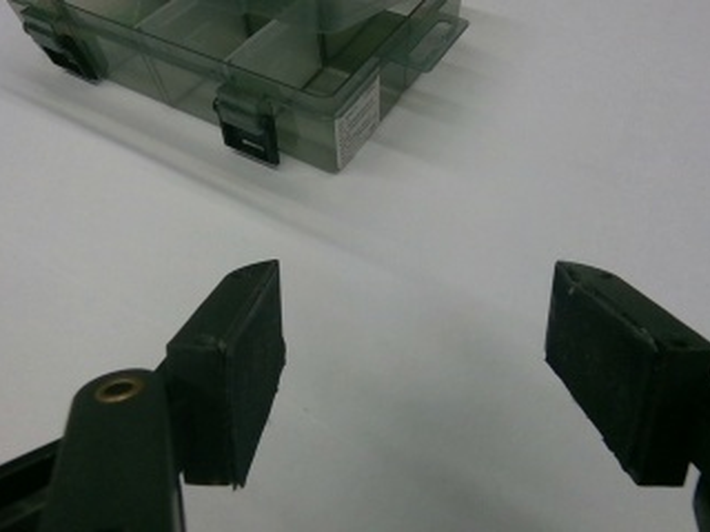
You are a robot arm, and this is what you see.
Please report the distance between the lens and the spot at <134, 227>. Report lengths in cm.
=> 20.0 centimetres, roughly.
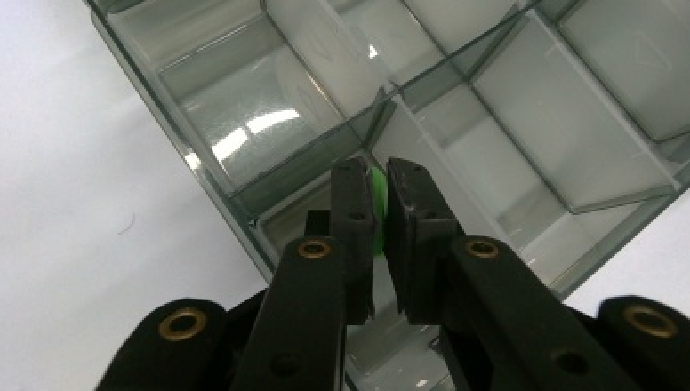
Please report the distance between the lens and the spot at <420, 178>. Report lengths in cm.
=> 9.0 centimetres, roughly.
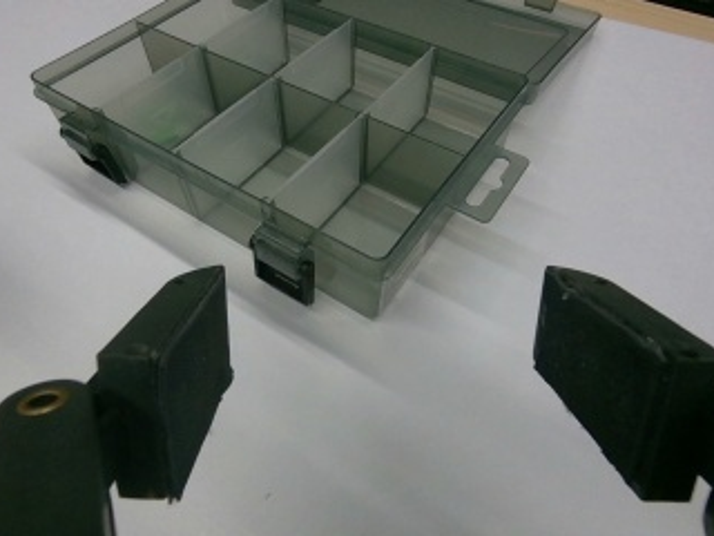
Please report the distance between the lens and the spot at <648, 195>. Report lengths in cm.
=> 23.8 centimetres, roughly.
